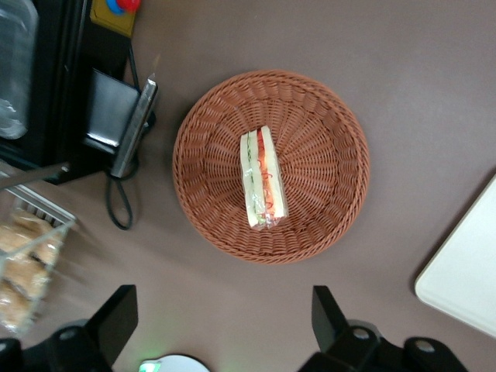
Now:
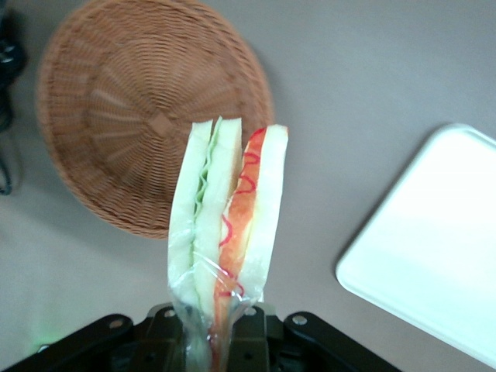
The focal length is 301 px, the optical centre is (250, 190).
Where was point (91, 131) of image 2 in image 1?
[206, 175]
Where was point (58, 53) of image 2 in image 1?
[195, 119]
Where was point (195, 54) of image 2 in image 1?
[299, 114]
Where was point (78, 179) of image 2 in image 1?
[199, 216]
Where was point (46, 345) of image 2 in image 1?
[148, 360]
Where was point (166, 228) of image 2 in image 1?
[272, 254]
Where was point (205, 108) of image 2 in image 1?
[306, 155]
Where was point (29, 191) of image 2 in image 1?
[145, 225]
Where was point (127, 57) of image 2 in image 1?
[242, 118]
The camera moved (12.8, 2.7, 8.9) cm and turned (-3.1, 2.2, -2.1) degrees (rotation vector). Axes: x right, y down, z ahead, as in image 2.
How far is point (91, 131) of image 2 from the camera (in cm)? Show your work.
In image 1: (206, 175)
Lens distortion: small
With the camera's turn undone = (206, 175) rotated by (3.1, -2.2, 2.1) degrees = (195, 157)
Parallax in x = 195 − 91 = 104 px
Pixels from centre = 195 − 250 = -55 px
Depth = (focal length × move right − pixels from centre × move ahead) ÷ parallax = (301 × 12.8 − (-55) × 8.9) ÷ 104 = (3852.8 − (-489.5)) ÷ 104 = 4342.3 ÷ 104 = 41.8 cm
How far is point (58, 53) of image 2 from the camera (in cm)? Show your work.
In image 1: (195, 119)
Lens distortion: small
With the camera's turn undone = (195, 119) rotated by (3.1, -2.2, 2.1) degrees = (185, 99)
Parallax in x = 185 − 58 = 127 px
Pixels from centre = 185 − 250 = -65 px
Depth = (focal length × move right − pixels from centre × move ahead) ÷ parallax = (301 × 12.8 − (-65) × 8.9) ÷ 127 = (3852.8 − (-578.5)) ÷ 127 = 4431.3 ÷ 127 = 34.9 cm
